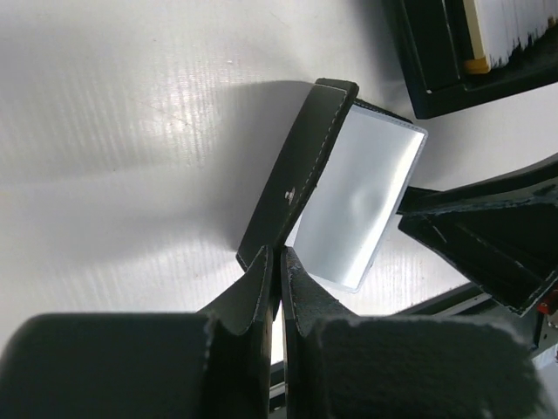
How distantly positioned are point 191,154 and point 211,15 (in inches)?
2.51

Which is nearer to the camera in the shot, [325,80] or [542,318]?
[325,80]

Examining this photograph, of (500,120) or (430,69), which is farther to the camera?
(500,120)

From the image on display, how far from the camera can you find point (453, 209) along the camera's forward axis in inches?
7.41

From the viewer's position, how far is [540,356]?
401mm

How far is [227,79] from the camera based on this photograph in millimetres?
166

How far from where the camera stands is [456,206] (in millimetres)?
187

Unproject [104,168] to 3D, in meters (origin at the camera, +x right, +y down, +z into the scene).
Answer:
(-0.081, -0.021, 0.155)

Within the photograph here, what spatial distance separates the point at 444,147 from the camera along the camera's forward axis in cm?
24.2

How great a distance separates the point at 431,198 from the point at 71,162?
196mm

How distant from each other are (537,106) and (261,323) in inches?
12.19

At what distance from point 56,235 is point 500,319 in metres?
0.378

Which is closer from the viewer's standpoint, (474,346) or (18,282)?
(474,346)

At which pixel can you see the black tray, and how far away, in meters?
[445,61], 0.171 meters

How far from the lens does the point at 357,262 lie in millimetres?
212

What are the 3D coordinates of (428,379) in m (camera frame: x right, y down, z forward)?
(0.013, 0.014, 0.030)

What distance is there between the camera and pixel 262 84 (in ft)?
0.571

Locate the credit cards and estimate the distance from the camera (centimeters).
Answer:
(514, 24), 16.4 centimeters

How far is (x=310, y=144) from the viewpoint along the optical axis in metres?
0.155
